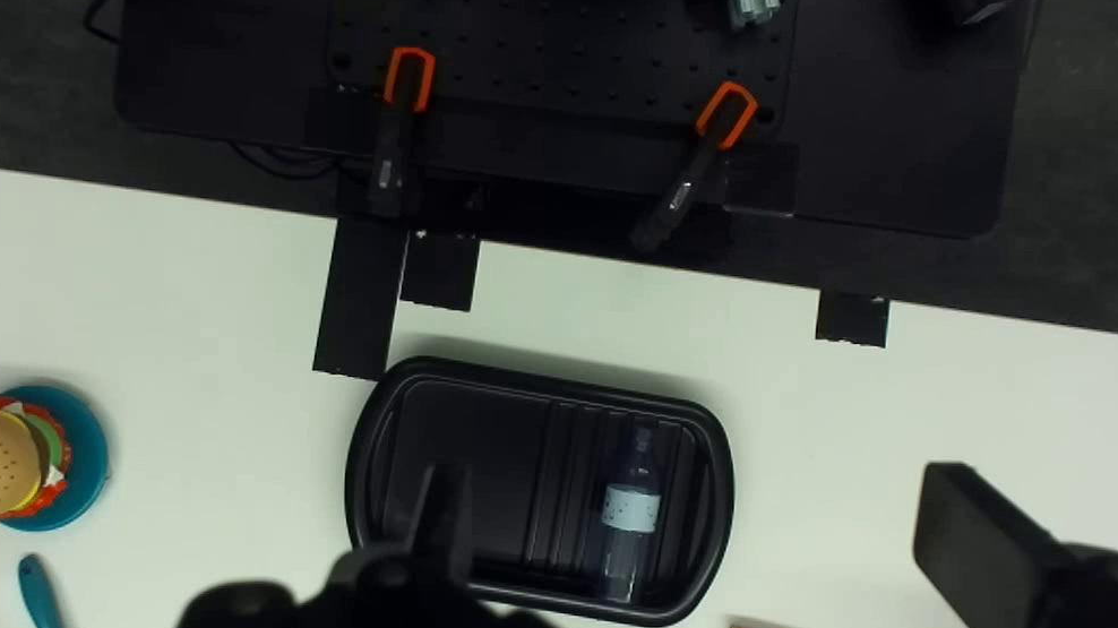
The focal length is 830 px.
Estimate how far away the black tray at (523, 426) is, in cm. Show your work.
Actual span: about 25.9 cm
Edge pixels: (349, 459), (729, 524)
Span in pixels = sqrt((729 - 349)^2 + (524 - 459)^2) = 386 px
Distance from the camera = focal length * actual span / span in pixels = 830 * 25.9 / 386 = 55.7 cm
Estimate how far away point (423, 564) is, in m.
0.120
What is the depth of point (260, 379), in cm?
58.3
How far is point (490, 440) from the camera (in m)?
0.577
